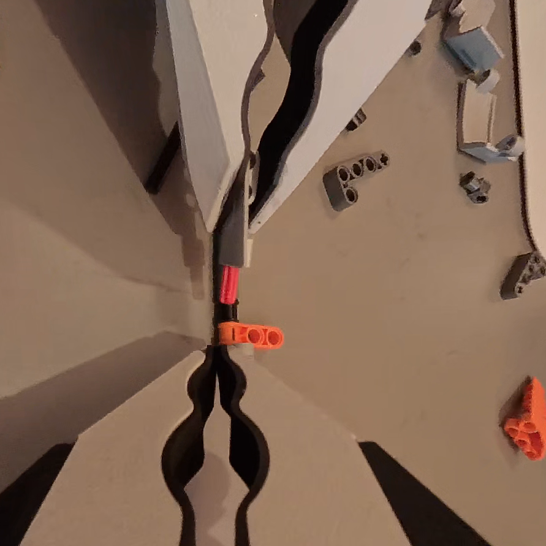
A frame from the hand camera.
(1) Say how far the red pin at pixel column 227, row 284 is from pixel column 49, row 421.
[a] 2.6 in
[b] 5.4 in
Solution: a
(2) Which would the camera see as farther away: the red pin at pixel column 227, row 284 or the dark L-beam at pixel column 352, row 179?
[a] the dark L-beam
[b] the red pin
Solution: a
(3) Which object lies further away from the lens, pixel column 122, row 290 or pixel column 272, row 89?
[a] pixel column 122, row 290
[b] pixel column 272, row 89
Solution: b
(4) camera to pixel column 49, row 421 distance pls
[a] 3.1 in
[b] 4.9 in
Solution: b
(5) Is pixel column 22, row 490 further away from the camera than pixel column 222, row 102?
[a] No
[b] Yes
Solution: a
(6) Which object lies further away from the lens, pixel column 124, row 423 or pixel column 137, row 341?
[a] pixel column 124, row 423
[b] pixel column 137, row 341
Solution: b
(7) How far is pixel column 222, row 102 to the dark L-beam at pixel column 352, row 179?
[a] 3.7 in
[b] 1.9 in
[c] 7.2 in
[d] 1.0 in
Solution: a
